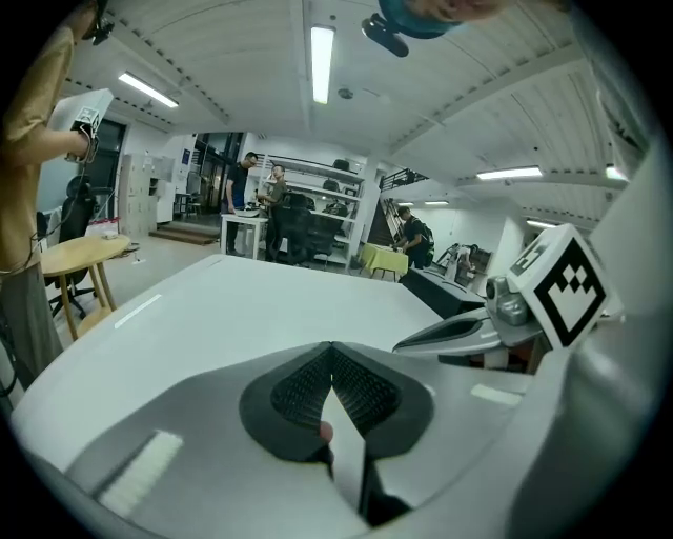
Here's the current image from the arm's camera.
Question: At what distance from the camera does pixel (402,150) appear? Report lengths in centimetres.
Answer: ~265.9 centimetres

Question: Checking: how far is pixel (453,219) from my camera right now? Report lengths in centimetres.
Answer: ~442.1 centimetres

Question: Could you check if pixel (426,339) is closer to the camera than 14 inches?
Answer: Yes

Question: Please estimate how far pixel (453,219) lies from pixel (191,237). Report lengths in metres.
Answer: ~7.339 metres

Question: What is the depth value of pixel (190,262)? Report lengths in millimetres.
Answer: ~1957 millimetres

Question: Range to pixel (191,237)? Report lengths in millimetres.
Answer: ~2688 millimetres

